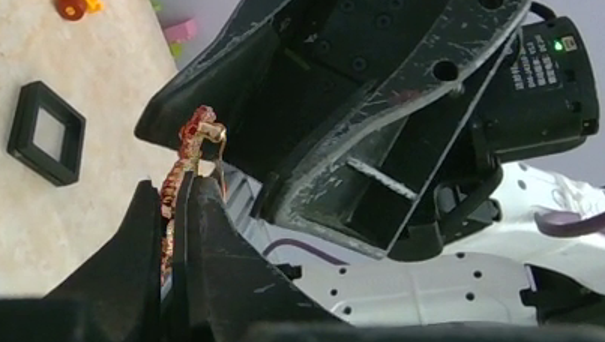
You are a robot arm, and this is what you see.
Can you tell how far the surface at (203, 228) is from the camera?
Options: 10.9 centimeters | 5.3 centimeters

10.9 centimeters

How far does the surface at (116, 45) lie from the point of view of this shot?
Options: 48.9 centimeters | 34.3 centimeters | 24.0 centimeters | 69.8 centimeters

69.8 centimeters

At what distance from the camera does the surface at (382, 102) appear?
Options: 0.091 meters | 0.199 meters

0.199 meters

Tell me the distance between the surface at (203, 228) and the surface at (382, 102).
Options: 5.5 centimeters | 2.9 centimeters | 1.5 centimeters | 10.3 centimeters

10.3 centimeters

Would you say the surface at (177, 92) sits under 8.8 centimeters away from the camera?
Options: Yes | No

No

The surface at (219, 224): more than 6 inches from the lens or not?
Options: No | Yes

No

